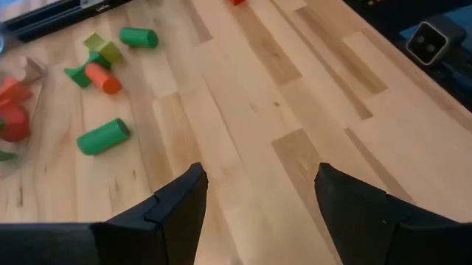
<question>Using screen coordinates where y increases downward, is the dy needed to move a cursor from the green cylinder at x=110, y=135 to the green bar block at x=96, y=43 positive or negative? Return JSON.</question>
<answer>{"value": "negative"}</answer>
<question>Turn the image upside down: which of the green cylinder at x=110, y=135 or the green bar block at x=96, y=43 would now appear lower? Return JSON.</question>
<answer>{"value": "the green bar block"}</answer>
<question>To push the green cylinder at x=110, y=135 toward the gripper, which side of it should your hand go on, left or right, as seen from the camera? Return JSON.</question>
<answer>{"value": "left"}</answer>
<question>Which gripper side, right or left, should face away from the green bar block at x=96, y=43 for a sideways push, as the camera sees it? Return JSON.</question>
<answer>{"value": "right"}</answer>
